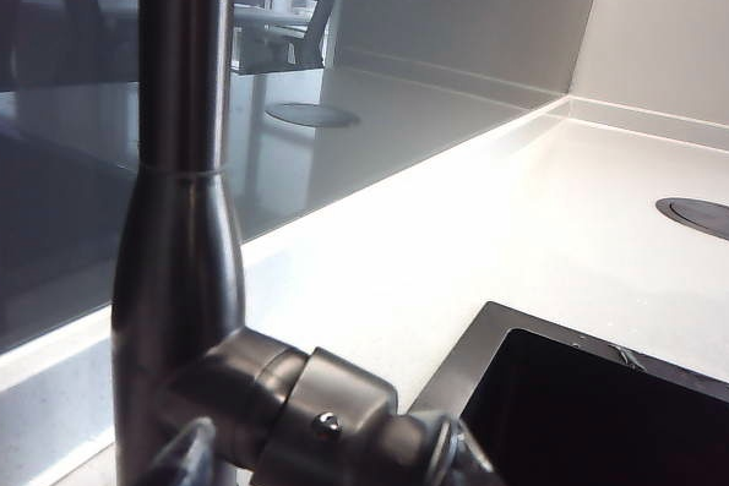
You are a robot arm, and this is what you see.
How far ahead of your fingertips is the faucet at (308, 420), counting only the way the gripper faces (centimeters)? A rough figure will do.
Roughly 4 centimeters.
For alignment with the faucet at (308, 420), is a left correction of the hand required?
Yes
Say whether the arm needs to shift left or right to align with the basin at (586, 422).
From what I can see, right.
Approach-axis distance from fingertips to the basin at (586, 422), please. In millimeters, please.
190 millimeters ahead.
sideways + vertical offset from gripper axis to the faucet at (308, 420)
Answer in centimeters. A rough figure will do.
Move 1 centimeter to the left and 4 centimeters down.
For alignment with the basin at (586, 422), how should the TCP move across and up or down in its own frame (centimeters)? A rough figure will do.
To center the basin at (586, 422) on the tool axis, the gripper moves 14 centimeters right and 21 centimeters down.
